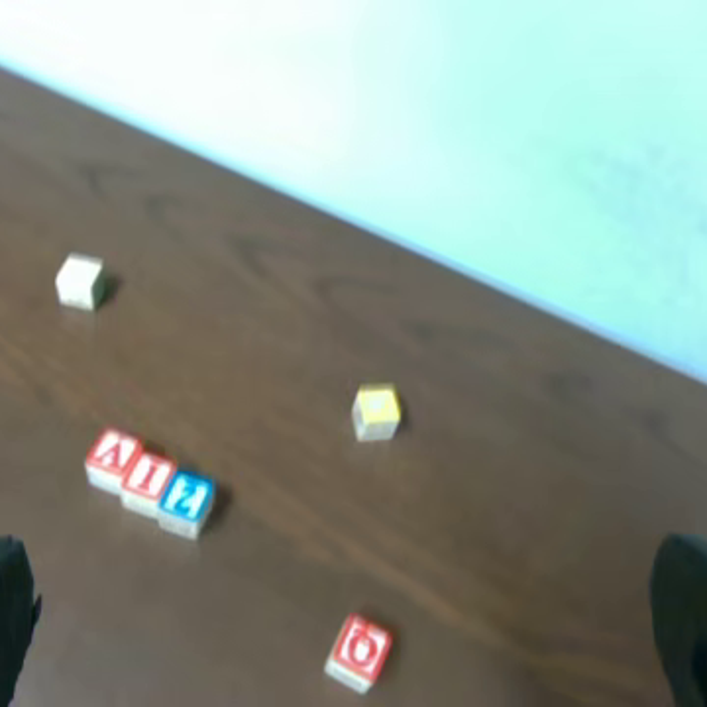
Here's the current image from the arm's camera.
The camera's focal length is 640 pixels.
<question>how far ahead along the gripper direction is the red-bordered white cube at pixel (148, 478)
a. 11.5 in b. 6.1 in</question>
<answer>a.</answer>
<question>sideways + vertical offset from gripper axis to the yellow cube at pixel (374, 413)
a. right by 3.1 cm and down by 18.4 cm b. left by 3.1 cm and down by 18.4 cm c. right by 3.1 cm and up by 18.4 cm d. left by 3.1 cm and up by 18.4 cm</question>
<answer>a.</answer>
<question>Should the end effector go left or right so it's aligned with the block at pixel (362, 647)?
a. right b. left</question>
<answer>a.</answer>
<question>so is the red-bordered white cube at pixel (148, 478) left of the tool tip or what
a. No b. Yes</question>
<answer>b.</answer>
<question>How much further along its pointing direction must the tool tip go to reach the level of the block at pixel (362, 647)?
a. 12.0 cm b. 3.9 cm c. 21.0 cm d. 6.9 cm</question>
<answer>c.</answer>
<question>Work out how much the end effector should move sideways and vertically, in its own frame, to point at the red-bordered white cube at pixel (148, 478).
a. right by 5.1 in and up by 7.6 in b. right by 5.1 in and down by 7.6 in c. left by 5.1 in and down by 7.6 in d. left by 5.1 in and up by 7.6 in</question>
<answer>c.</answer>
